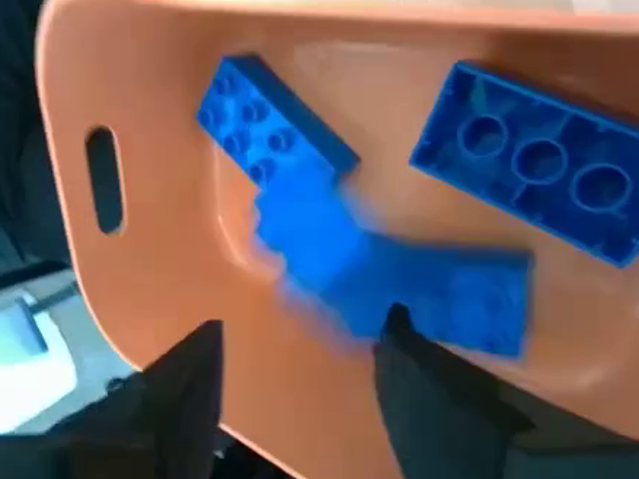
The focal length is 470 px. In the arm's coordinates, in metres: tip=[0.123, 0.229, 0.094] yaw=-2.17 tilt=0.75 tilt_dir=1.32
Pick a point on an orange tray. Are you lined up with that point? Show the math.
Orange tray: pixel (178, 271)
Going straight down, the gripper lands at: (443, 209)
Offset right in the image: about -0.103 m
Offset up in the image: about -0.056 m
Image right, in the arm's axes = (cos(yaw), sin(yaw)) = (cos(-2.17), sin(-2.17)) = (-0.564, -0.826)
Image up, in the arm's axes = (-sin(yaw), cos(yaw)) = (0.826, -0.564)
Move = offset right * image right + offset up * image up = -0.103 * (-0.564, -0.826) + (-0.056) * (0.826, -0.564) = (0.012, 0.117) m
Goal = tip + move = (0.123, 0.229) + (0.012, 0.117) = (0.135, 0.346) m
Distance to move = sqrt(0.012^2 + 0.117^2) = 0.118 m
Lined up (within 0.02 m)? 0.118 >= 0.02, so no
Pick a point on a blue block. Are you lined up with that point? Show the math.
Blue block: pixel (585, 175)
Going straight down, the gripper lands at: (443, 209)
Offset right in the image: about 0.036 m
Offset up in the image: about 0.028 m
Image right, in the arm's axes = (cos(yaw), sin(yaw)) = (cos(-2.17), sin(-2.17)) = (-0.564, -0.826)
Image up, in the arm's axes = (-sin(yaw), cos(yaw)) = (0.826, -0.564)
Move = offset right * image right + offset up * image up = 0.036 * (-0.564, -0.826) + 0.028 * (0.826, -0.564) = (0.003, -0.046) m
Goal = tip + move = (0.123, 0.229) + (0.003, -0.046) = (0.126, 0.183) m
Distance to move = sqrt(0.003^2 + (-0.046)^2) = 0.046 m
Lined up (within 0.02 m)? 0.046 >= 0.02, so no
